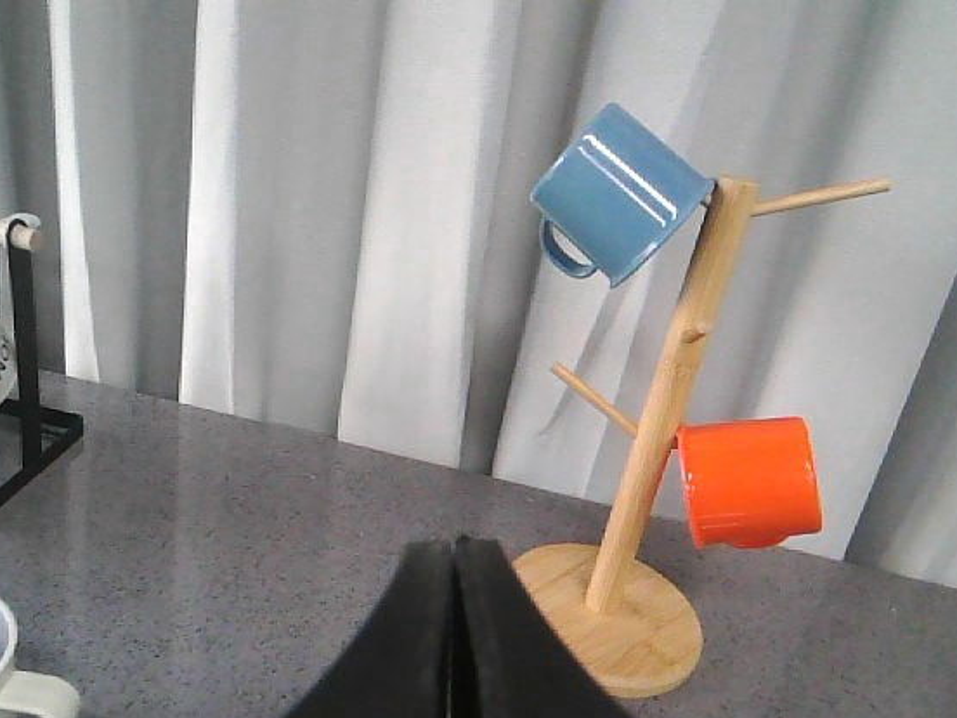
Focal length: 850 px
Query: Which side of centre, left or right, is the only one the cup is present in?
Result: Right.
Query: Sliding the camera sideways to get the cup out of the shot quickest, which way should it move, right or left?
Result: Left.
